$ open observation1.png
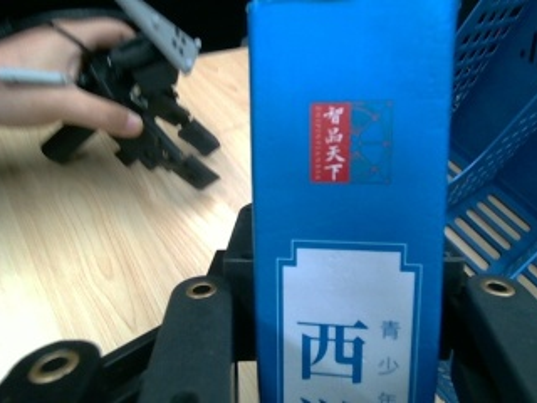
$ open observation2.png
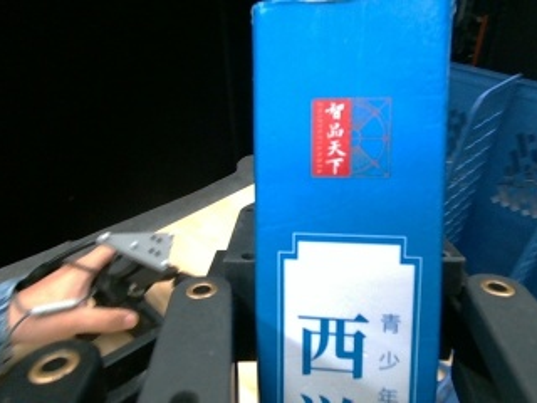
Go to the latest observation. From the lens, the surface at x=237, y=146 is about 178cm away.
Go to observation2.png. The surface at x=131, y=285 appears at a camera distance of 38cm.
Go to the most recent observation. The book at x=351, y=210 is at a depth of 7cm.
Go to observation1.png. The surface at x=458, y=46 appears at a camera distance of 31cm.
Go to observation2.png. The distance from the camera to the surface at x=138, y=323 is 38cm.
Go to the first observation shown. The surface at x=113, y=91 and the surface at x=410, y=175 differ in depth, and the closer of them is the surface at x=410, y=175.
